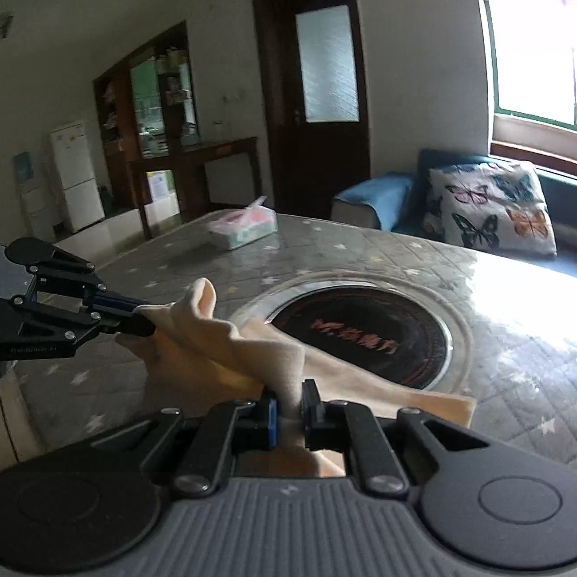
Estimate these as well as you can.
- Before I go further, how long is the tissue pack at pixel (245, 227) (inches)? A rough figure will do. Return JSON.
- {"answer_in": 6}
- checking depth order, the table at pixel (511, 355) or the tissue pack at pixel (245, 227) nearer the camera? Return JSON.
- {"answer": "table"}
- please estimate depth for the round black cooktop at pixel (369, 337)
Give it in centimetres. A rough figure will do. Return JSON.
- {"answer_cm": 39}
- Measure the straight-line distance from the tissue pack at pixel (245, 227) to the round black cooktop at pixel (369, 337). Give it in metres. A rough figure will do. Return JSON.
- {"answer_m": 0.36}
